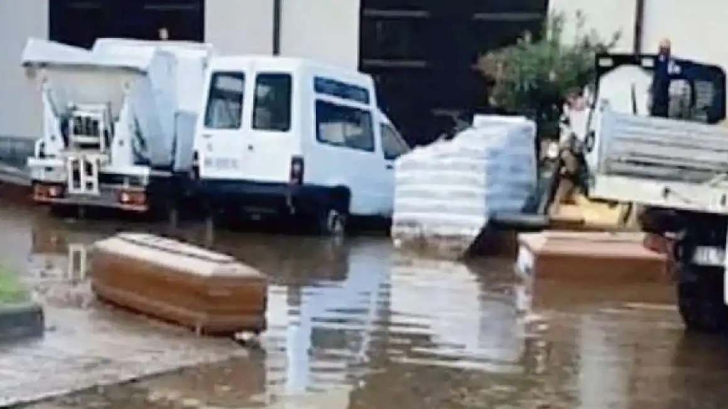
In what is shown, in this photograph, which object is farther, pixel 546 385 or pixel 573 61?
pixel 573 61

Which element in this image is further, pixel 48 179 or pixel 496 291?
pixel 48 179

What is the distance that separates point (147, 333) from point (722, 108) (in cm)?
607

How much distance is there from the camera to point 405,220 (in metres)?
19.8

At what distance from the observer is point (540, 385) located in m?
10.5

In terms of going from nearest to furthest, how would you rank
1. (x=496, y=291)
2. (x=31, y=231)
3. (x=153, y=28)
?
(x=496, y=291), (x=31, y=231), (x=153, y=28)

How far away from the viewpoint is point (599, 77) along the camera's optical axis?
1659 centimetres

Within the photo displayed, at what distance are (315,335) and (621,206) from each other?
22.3 feet

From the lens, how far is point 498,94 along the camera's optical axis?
77.0ft

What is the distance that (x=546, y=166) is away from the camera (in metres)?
21.6

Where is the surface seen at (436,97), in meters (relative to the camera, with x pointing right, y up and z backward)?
(1.15, 1.69, -26.69)

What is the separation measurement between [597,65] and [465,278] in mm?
2475

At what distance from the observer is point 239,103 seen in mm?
21031

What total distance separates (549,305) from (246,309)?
4217 millimetres

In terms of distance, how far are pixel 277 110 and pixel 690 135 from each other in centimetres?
902

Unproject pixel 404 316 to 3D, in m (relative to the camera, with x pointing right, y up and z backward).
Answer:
(0.32, -0.88, -13.38)

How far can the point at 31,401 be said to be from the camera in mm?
9062

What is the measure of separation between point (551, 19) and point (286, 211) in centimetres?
587

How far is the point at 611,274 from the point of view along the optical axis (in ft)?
53.3

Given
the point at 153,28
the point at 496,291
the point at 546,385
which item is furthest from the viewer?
the point at 153,28

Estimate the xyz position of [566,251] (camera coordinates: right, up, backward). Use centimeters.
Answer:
(195, -45, -1630)

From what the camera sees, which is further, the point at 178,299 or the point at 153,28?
the point at 153,28

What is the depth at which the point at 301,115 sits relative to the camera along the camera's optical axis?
20656mm
